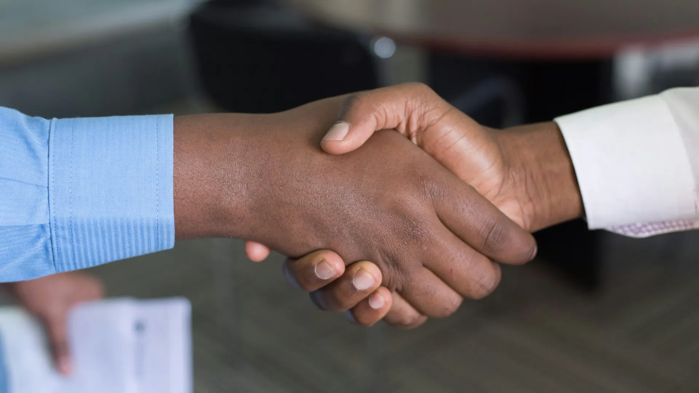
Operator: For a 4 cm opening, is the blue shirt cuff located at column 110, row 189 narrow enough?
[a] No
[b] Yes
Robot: [a]
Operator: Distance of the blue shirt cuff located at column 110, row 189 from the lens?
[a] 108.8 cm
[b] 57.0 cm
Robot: [b]
